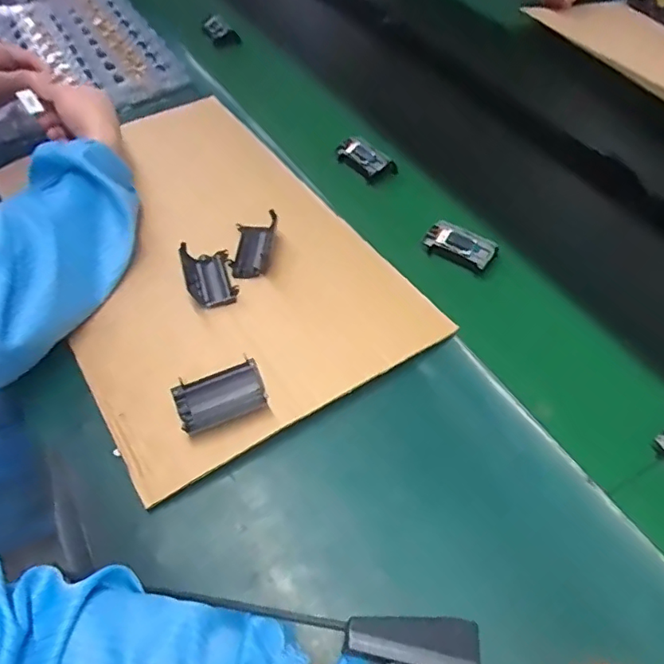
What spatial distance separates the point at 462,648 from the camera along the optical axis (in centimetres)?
27.8

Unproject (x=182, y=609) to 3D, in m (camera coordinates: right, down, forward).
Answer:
(-0.084, 0.156, 0.306)

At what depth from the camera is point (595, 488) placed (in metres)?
0.398

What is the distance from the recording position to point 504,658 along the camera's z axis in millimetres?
362

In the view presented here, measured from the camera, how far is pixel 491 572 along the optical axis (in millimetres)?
386

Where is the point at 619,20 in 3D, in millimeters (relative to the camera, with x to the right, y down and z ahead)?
(553, -597, 1084)

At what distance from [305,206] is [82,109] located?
0.274m

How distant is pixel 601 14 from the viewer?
3.581 ft

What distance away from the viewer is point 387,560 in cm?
38.4

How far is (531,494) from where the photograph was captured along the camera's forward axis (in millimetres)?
404

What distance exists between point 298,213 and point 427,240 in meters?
0.137

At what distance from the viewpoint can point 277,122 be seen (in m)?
1.166

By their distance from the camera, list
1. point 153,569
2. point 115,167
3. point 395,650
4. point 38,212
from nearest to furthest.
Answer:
point 395,650
point 153,569
point 38,212
point 115,167

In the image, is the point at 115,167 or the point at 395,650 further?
the point at 115,167

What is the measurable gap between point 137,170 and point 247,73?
1.704 ft

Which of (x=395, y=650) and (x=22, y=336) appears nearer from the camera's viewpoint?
(x=395, y=650)

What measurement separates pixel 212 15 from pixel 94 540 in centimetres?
88.1

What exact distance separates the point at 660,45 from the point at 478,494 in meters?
1.070

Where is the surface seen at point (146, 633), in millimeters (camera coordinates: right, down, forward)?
(-99, 161, 290)

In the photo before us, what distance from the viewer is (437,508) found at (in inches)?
16.01

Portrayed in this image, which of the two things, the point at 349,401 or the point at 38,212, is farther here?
the point at 38,212

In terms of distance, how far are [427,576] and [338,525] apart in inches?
2.83

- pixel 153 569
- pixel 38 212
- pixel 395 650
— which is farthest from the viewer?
pixel 38 212
